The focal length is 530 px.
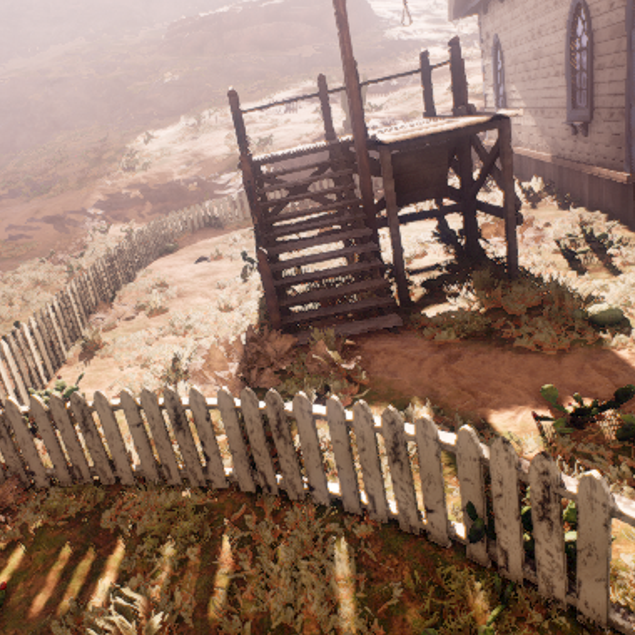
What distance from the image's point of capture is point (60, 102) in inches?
1578

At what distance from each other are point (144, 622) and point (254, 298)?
672 cm

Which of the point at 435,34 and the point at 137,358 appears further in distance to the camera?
the point at 435,34

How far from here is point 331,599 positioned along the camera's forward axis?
11.5 ft

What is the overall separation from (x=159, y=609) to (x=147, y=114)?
3869cm

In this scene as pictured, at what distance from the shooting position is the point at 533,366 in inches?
235

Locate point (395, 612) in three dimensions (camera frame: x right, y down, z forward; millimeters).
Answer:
(457, 1812, 3375)

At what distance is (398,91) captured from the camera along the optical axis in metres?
31.1

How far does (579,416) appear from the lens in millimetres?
4803

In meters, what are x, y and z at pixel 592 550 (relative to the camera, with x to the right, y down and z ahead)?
(1.40, 1.20, 2.96)

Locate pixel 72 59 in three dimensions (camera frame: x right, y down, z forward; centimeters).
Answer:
(-2246, -2360, 4642)

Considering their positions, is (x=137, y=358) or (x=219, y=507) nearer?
(x=219, y=507)

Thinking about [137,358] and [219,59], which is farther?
[219,59]

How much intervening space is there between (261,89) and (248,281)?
92.0ft

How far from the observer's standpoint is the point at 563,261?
8.89 m

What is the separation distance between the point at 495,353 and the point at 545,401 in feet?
3.52

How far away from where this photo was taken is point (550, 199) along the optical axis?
12636 millimetres

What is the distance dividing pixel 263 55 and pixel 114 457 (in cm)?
4184

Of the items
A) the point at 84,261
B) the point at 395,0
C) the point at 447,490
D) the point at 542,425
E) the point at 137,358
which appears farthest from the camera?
the point at 395,0

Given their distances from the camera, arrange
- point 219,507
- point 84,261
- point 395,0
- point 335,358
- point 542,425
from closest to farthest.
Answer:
point 219,507 < point 542,425 < point 335,358 < point 84,261 < point 395,0

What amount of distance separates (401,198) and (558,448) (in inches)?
214

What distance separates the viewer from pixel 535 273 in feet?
27.9

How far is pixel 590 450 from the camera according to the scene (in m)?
4.57
